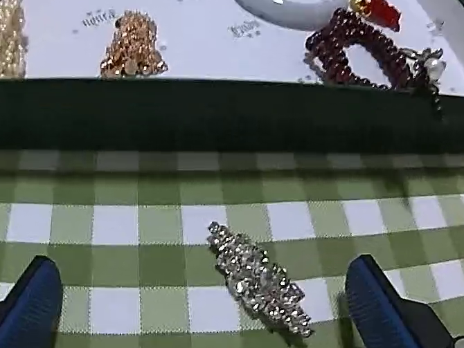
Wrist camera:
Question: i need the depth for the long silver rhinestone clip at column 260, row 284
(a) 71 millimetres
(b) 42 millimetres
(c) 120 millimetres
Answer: c

